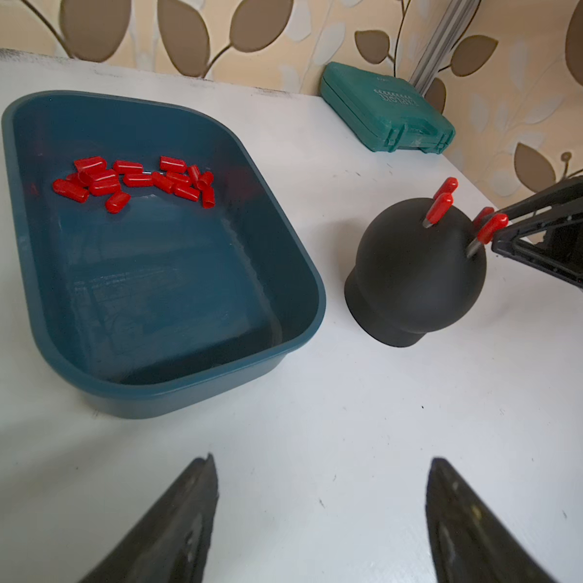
If the jaws kept going straight ahead, would they pass within 5cm of the blue tray at (175,294)?
Answer: No
Estimate how much forward motion is left before the fingertips draw even with the blue tray at (175,294).
Answer: 16.8cm
